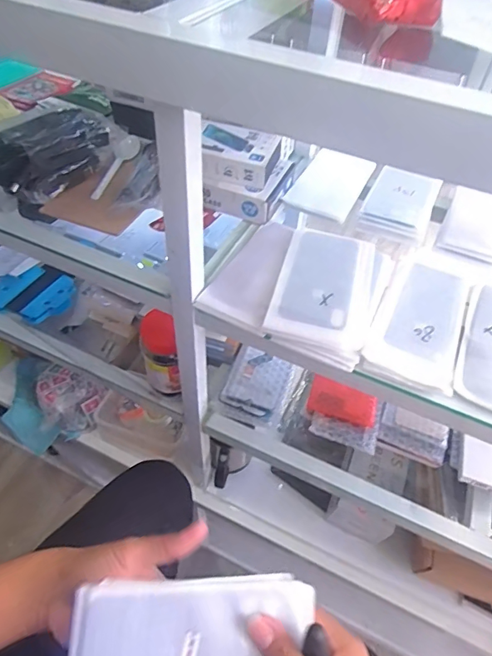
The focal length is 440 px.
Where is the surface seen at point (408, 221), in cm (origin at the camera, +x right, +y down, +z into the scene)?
(20.3, -13.4, 53.1)

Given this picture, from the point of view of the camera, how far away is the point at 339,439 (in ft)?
1.955

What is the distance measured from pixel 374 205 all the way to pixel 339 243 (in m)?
0.095

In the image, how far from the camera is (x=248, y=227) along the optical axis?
1.725ft

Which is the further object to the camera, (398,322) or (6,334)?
(6,334)

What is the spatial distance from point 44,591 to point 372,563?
1.832 feet

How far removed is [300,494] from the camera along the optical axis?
832 mm

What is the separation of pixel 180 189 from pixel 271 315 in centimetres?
14.3

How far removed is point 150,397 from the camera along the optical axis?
67.6 centimetres

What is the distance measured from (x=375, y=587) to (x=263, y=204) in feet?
2.183

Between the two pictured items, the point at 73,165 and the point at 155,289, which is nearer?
the point at 155,289

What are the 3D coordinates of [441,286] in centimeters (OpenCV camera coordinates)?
(21.6, -4.7, 47.3)

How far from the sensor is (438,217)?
565mm

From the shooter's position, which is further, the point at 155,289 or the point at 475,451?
the point at 475,451

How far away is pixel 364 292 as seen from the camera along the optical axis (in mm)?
451

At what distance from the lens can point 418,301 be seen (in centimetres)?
45.7

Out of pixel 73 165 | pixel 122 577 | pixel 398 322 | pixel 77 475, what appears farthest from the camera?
pixel 77 475

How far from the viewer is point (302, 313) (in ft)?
1.386

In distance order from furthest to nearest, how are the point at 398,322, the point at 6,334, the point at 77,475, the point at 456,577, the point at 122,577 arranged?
the point at 77,475
the point at 6,334
the point at 456,577
the point at 398,322
the point at 122,577

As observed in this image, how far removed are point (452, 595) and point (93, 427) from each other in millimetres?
678

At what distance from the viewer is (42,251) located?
496mm

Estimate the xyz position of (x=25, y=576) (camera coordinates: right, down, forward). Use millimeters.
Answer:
(-180, 202, 392)

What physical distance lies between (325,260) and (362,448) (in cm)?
26.8
